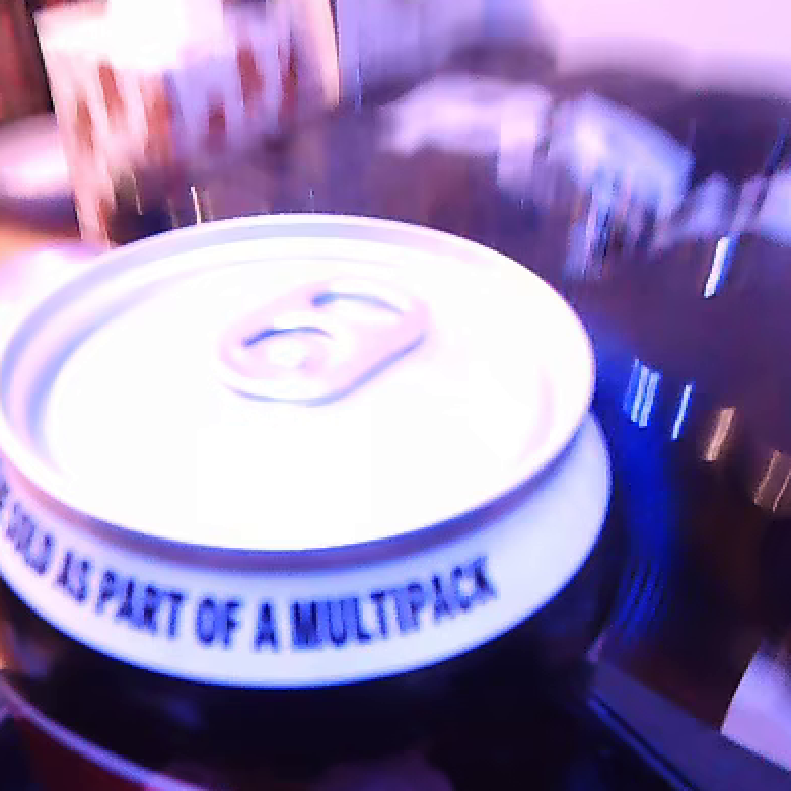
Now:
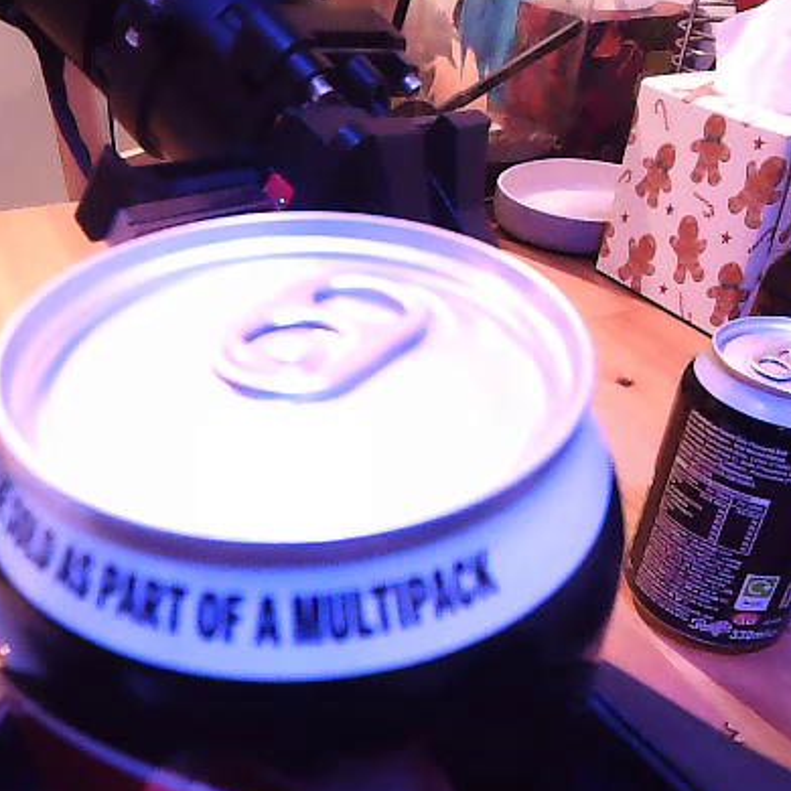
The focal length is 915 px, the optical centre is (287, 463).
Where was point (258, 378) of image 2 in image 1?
moved
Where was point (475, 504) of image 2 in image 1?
moved
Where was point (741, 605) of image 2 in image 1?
hidden
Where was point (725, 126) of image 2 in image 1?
[112, 75]
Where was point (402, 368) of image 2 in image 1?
moved
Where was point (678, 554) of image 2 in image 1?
hidden
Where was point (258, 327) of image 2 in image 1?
moved
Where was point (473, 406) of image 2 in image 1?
moved
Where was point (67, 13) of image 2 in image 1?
out of view
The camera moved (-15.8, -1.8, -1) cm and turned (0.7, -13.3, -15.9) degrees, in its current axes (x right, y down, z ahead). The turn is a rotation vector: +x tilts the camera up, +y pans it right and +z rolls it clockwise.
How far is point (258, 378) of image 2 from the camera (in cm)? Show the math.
Same point in image 1: it moved, so can't triangulate
Estimated depth ~ 8.3 cm
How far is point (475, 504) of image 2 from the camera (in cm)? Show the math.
Same point in image 1: it moved, so can't triangulate
Estimated depth ~ 6.8 cm
